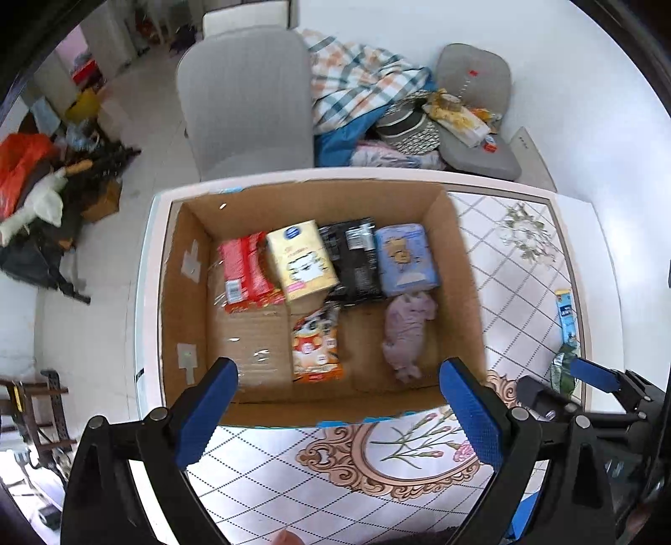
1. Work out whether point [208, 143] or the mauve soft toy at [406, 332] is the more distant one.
Point [208, 143], I'd say.
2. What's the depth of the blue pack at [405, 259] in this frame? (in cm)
Maybe 32.5 cm.
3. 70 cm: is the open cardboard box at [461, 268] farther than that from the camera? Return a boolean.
false
